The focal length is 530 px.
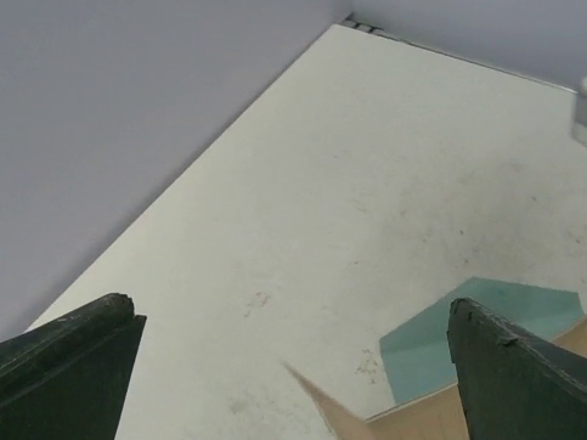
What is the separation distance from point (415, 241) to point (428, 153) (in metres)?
0.15

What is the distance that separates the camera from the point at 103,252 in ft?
2.13

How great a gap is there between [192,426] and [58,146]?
310mm

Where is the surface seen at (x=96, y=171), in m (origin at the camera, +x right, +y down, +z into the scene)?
(-0.220, -0.053, 0.598)

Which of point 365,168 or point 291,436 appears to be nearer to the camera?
point 291,436

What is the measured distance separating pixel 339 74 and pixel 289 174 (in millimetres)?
218

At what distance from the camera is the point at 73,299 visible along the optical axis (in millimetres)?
611

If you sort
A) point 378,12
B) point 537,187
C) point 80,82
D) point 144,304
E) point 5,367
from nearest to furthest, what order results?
point 5,367 → point 80,82 → point 144,304 → point 537,187 → point 378,12

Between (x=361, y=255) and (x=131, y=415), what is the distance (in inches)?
11.82

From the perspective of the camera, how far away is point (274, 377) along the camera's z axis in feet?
1.74

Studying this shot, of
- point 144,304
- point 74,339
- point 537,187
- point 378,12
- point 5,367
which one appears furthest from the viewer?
point 378,12

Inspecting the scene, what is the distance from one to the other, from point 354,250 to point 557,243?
0.767 ft

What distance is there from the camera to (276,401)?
513 millimetres

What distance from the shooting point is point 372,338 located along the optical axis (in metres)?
0.54

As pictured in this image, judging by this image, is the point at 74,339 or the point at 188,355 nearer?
the point at 74,339

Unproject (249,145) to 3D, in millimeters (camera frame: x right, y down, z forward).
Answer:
(-61, -104, 746)

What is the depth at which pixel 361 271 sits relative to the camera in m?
0.60

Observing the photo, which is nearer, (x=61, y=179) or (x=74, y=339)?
(x=74, y=339)

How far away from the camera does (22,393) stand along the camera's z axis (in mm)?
90

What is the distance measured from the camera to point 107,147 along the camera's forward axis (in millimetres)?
599

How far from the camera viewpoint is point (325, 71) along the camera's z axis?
83.4 centimetres

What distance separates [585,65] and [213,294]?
0.64m

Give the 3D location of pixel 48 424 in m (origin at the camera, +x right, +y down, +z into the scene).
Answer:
(-0.047, 0.039, 0.099)
